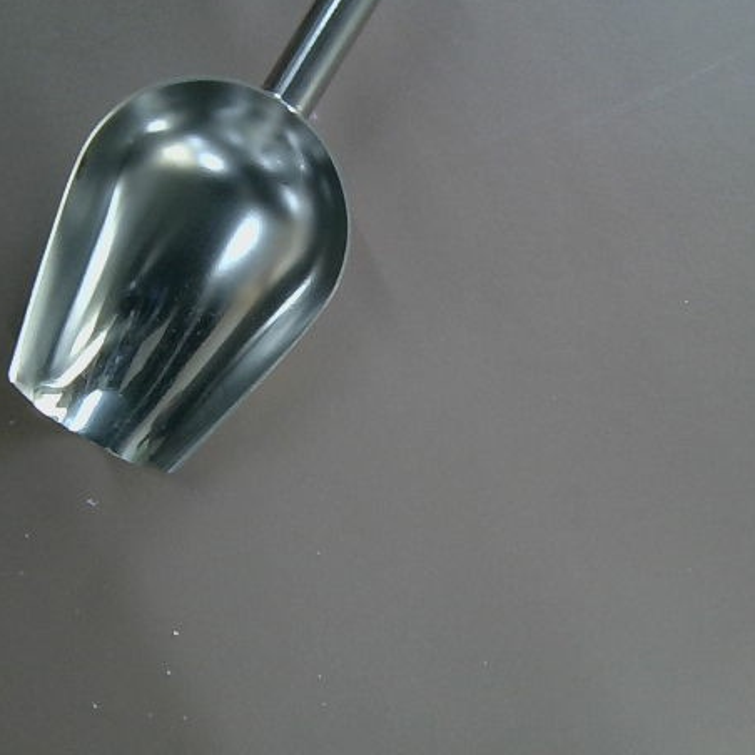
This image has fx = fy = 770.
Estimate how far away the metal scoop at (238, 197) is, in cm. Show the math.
Actual size: about 9.3 cm
Endpoints: (84, 146), (347, 234)
Apparent size = sqrt((347 - 84)^2 + (234 - 146)^2) = 277 px
Depth = focal length * actual size / apparent size = 770 * 9.3 / 277 = 25.9 cm
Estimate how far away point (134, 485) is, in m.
0.305
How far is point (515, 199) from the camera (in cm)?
31.8
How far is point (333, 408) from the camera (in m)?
0.313
